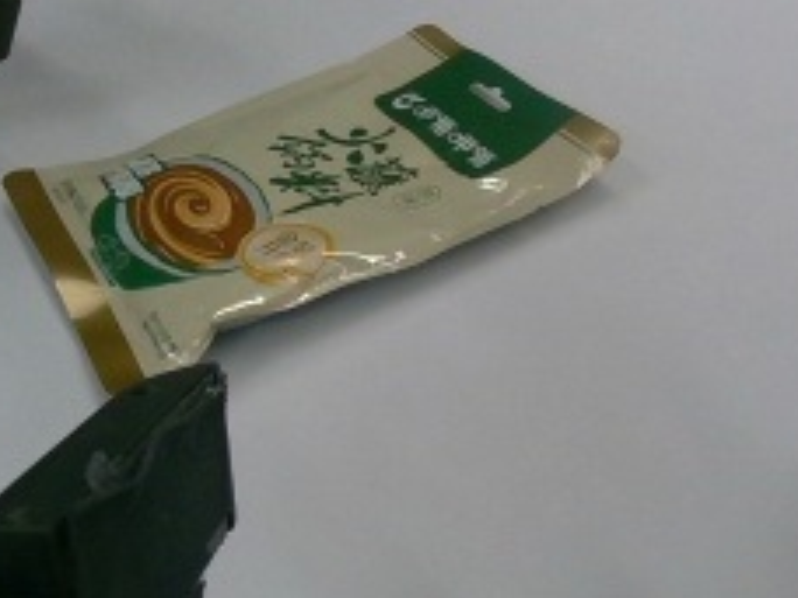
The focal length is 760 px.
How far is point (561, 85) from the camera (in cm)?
31.6
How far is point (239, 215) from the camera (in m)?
0.25
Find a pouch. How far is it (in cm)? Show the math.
Location: (292, 204)
Edges: (54, 286), (561, 102)
Size in pixels = √((561 − 54)² + (286 − 102)²) = 539 px
Actual size ≈ 18.4 cm
Distance = focal length × actual size ÷ size in pixels = 760 × 18.4 ÷ 539 = 25.9 cm
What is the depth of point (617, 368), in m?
0.22
